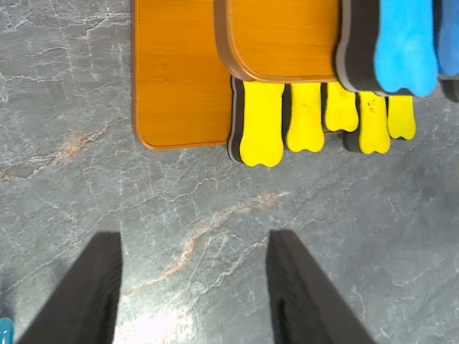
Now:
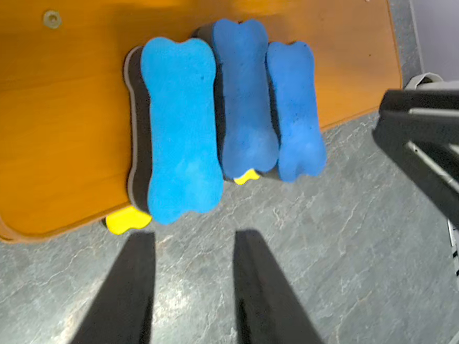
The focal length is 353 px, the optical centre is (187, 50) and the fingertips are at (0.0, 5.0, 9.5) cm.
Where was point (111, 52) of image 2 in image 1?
out of view
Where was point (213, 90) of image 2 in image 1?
out of view
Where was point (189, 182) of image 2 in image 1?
[408, 59]
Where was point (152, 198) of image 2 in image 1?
[378, 59]
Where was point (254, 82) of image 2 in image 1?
out of view
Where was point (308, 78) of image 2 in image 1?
out of view
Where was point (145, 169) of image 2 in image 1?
[368, 33]
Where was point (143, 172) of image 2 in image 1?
[363, 38]
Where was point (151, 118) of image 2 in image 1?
out of view
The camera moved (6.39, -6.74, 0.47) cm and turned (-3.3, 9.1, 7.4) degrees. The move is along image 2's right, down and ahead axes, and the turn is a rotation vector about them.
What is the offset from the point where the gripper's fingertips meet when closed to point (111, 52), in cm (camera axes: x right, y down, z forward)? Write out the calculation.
In image 1: out of view, so can't triangulate
Estimated depth ~ 15.8 cm
Right of the camera = (x - centre x) * depth / focal length = (111 - 187) * 15.8 / 353 = -3.4 cm
Down from the camera = (y - centre y) * depth / focal length = (52 - 50) * 15.8 / 353 = 0.1 cm
Offset = (right, down, depth) - fingertips = (-3.4, 0.1, 15.8) - (0.0, 5.0, 9.5) = (-3.4, -4.9, 6.3) cm
Is that point where the fingertips would close? no
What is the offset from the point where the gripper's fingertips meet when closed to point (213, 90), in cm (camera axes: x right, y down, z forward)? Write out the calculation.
In image 1: out of view, so can't triangulate
Estimated depth ~ 16.6 cm
Right of the camera = (x - centre x) * depth / focal length = (213 - 187) * 16.6 / 353 = 1.2 cm
Down from the camera = (y - centre y) * depth / focal length = (90 - 50) * 16.6 / 353 = 1.9 cm
Offset = (right, down, depth) - fingertips = (1.2, 1.9, 16.6) - (0.0, 5.0, 9.5) = (1.2, -3.1, 7.1) cm
Is that point where the fingertips would close? no
